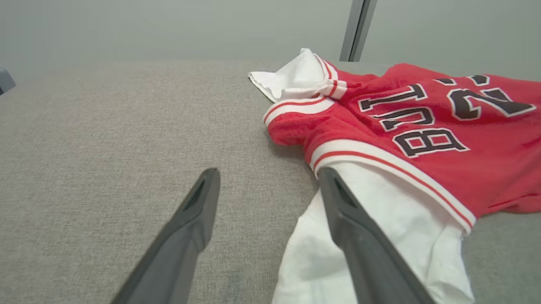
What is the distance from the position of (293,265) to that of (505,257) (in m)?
0.150

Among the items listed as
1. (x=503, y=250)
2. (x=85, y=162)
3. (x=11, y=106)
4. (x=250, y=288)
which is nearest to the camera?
(x=250, y=288)

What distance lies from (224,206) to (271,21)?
577 millimetres

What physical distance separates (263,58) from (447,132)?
54.8 cm

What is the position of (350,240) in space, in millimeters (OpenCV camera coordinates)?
(23, 25, 73)

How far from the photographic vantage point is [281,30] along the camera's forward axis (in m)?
0.641

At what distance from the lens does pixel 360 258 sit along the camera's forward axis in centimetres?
6.6

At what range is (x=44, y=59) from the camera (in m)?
0.636

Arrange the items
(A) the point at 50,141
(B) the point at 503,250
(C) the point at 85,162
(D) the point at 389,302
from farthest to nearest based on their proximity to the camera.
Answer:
(A) the point at 50,141, (C) the point at 85,162, (B) the point at 503,250, (D) the point at 389,302

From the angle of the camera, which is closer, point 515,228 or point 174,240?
point 174,240

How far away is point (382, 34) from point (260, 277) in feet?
2.405

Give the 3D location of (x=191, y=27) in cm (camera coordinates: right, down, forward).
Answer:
(-19.9, -31.3, 62.0)

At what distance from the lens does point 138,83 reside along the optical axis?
32.2 centimetres

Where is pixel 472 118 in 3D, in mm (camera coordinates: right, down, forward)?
(191, -31, 230)

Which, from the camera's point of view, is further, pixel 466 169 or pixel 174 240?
pixel 466 169

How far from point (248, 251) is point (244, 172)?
64mm

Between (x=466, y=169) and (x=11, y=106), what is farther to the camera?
(x=11, y=106)

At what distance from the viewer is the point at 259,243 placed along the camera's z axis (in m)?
0.167

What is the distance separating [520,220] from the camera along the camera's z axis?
18.7 centimetres

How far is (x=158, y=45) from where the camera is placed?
2.106 feet

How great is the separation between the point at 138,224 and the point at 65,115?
0.591ft

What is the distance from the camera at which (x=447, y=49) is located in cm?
71.9

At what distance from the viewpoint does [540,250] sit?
17.1cm
